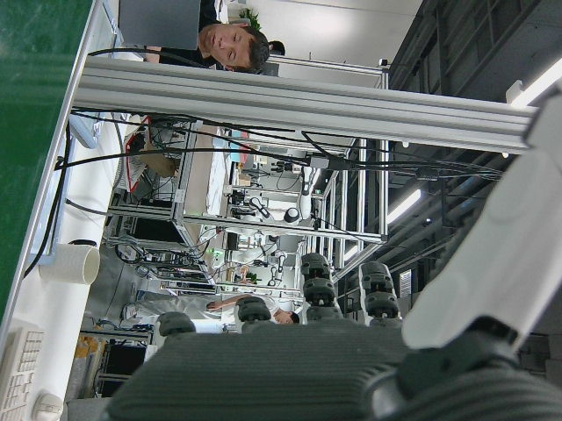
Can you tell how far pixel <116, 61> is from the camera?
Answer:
Approximately 518mm.
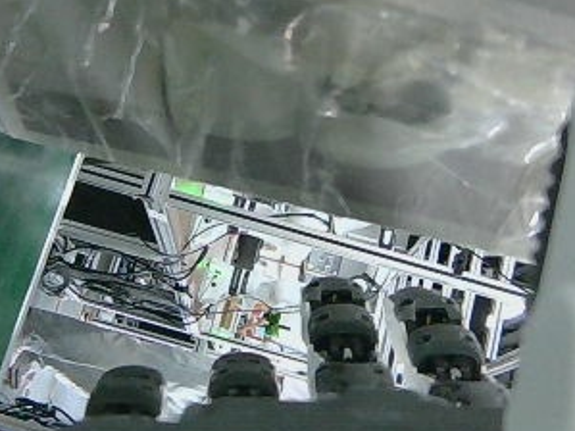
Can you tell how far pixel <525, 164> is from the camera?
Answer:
Approximately 158mm.
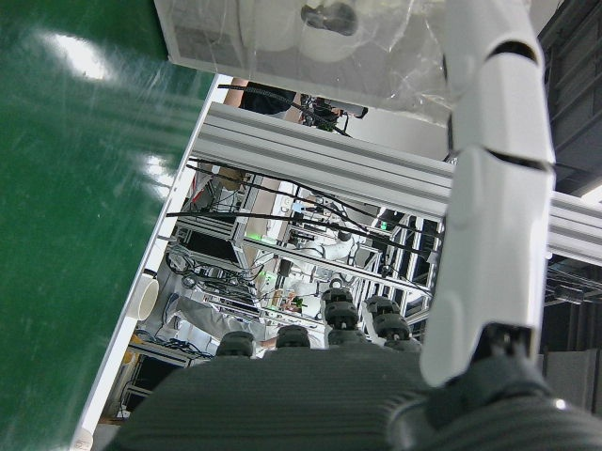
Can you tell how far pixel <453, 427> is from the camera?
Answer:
Approximately 77mm.
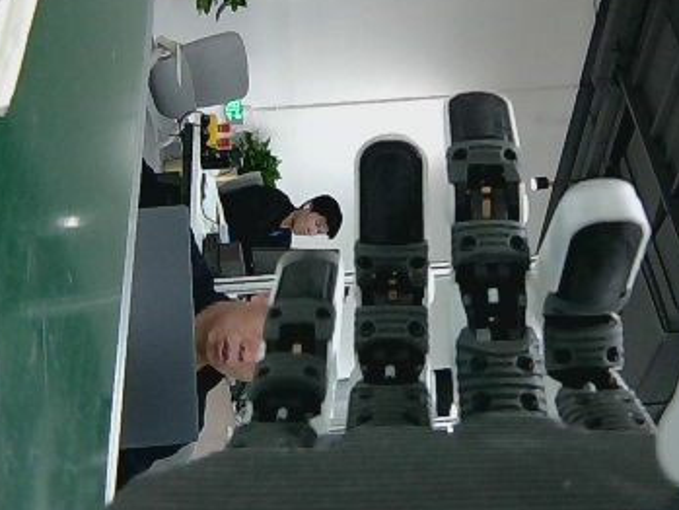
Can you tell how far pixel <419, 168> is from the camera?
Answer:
Approximately 218mm.
